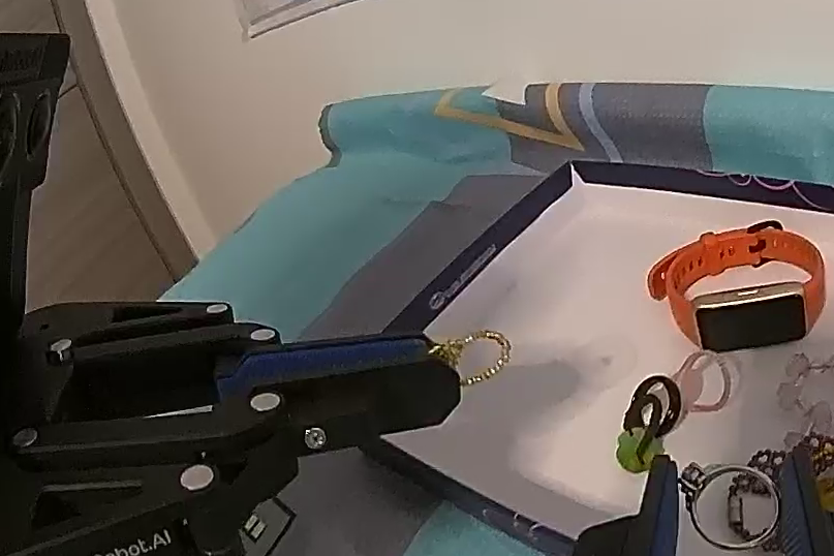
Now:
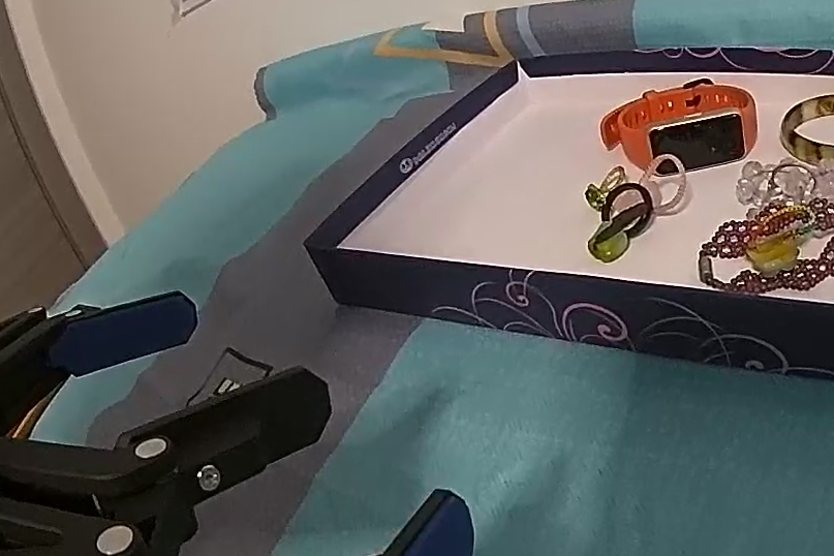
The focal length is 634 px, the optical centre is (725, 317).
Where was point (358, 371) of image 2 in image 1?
[373, 547]
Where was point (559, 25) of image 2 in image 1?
[624, 110]
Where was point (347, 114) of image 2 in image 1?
[405, 177]
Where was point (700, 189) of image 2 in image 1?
[750, 377]
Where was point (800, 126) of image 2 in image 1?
out of view
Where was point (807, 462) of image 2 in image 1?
out of view
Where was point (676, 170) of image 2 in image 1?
[726, 346]
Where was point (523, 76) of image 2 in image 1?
[577, 182]
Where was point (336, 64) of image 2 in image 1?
[397, 117]
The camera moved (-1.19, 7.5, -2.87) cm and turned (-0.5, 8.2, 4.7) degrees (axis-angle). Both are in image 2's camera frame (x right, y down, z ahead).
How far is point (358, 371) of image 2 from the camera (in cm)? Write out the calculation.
In image 1: (373, 547)
Lens distortion: too large to triangulate
Estimated depth ~ 20.9 cm
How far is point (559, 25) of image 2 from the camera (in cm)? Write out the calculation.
In image 1: (624, 110)
Lens distortion: too large to triangulate
Estimated depth ~ 38.9 cm
